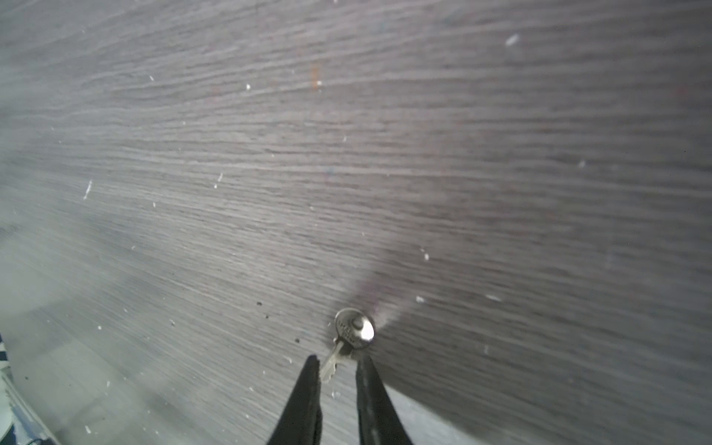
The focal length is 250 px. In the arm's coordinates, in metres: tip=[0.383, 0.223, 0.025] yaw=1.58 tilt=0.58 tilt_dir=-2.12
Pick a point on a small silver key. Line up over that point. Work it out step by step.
Small silver key: at (352, 335)
Going straight down, the gripper lands at: (348, 353)
Error right in the image ≈ 0.001 m
Error up in the image ≈ 0.008 m
Image right, in the arm's axes = (cos(yaw), sin(yaw)) = (cos(1.58), sin(1.58)) = (-0.009, 1.000)
Image up, in the arm's axes = (-sin(yaw), cos(yaw)) = (-1.000, -0.009)
Move = error right * image right + error up * image up = 0.001 * (-0.009, 1.000) + 0.008 * (-1.000, -0.009) = (-0.008, 0.001) m
Goal = tip + move = (0.383, 0.223) + (-0.008, 0.001) = (0.375, 0.224) m
Distance to move = sqrt((-0.008)^2 + 0.001^2) = 0.008 m
Already lined up (within 0.02 m)? 0.008 < 0.02, so yes
